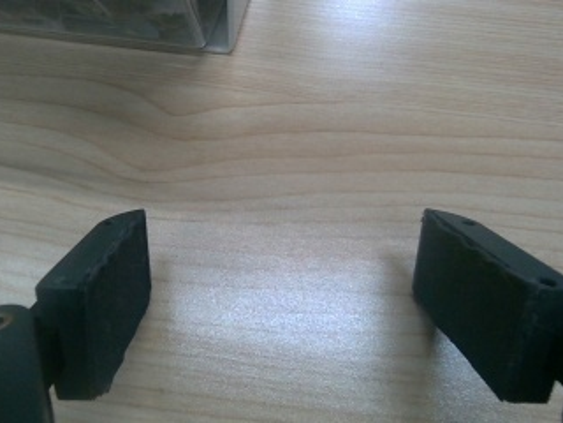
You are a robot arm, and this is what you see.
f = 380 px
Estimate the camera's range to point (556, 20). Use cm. Approximately 17.2 centimeters
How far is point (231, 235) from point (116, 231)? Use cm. Approximately 4.2 centimeters
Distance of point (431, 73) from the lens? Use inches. Approximately 6.0 inches
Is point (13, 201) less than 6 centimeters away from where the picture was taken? No
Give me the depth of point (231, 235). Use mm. Approximately 113 millimeters
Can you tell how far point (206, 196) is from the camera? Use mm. Approximately 119 millimeters
